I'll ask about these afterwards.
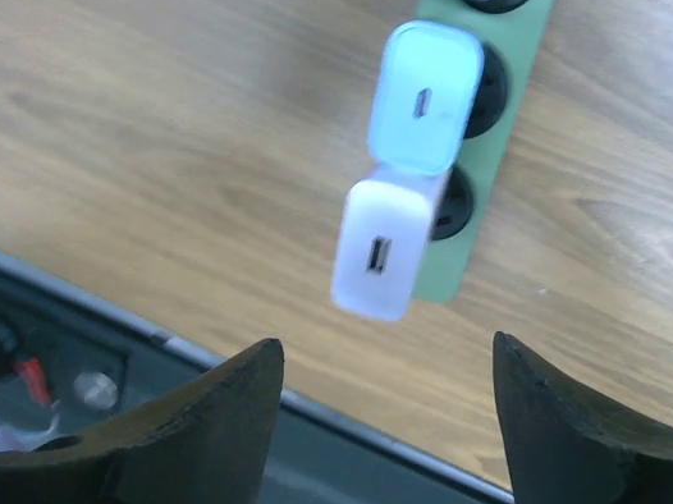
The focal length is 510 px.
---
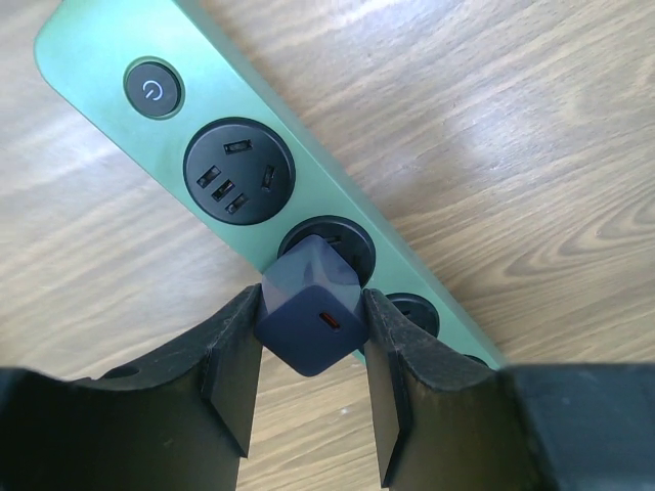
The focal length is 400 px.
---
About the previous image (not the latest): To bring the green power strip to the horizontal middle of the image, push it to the left.
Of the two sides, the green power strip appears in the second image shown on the left.
